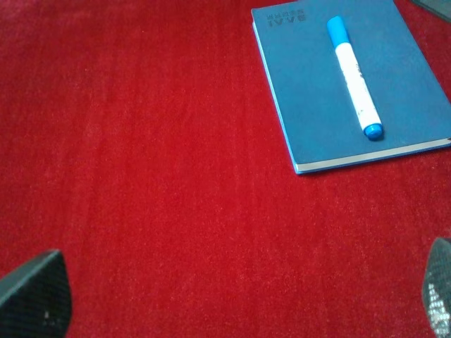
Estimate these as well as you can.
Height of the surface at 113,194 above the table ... 0 mm.
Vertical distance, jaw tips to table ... 219 mm.
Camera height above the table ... 341 mm.
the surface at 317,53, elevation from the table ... 16 mm.
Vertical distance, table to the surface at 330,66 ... 17 mm.
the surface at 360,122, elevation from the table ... 21 mm.
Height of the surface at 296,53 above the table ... 16 mm.
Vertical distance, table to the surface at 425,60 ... 15 mm.
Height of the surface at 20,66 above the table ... 0 mm.
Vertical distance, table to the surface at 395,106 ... 16 mm.
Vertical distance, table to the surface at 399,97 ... 16 mm.
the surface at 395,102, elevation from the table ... 15 mm.
